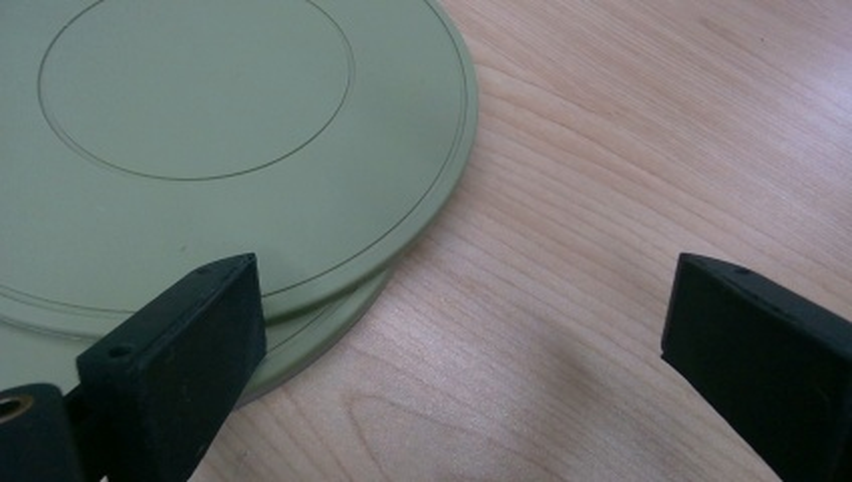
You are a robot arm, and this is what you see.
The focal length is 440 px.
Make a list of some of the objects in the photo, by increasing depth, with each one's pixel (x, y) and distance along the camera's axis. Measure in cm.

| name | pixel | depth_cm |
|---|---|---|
| green round plate | [27, 354] | 9.4 |
| green round plate | [147, 143] | 11.7 |

